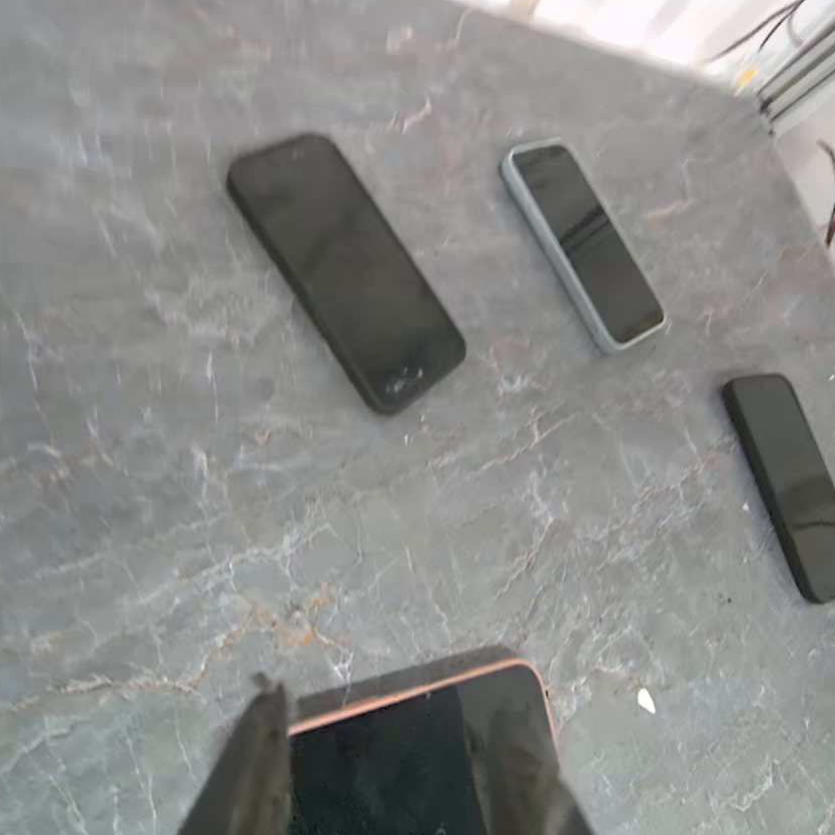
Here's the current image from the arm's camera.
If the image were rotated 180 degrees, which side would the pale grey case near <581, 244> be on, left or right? left
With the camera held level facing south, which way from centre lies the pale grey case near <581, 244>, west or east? west
